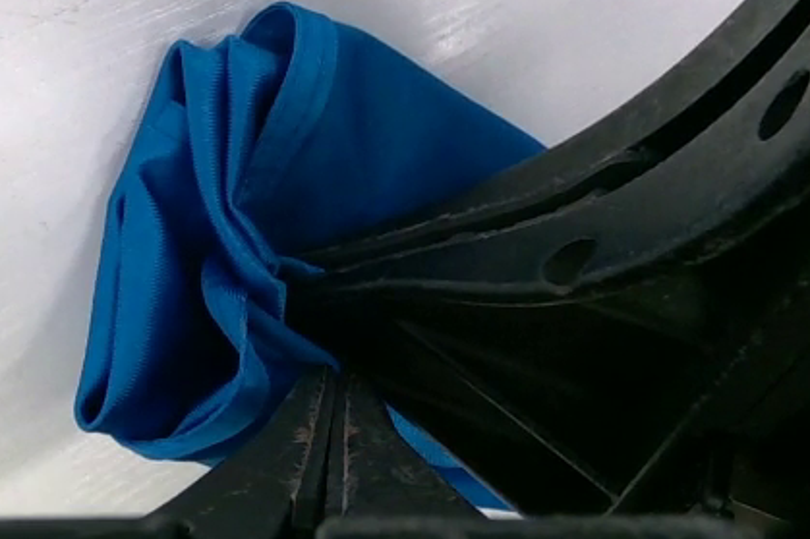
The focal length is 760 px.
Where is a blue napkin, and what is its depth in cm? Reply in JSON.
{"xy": [289, 138], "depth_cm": 14.1}
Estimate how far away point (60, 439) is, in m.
0.161
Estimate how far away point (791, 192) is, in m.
0.070
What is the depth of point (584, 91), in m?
0.189
